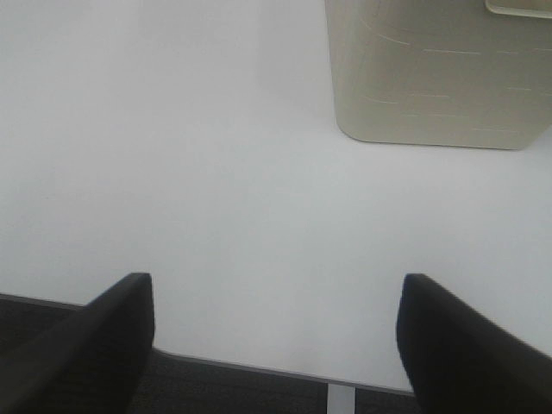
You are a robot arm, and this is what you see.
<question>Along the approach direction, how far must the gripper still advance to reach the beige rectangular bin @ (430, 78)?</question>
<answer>approx. 280 millimeters</answer>
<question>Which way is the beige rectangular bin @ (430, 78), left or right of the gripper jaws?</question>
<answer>right</answer>
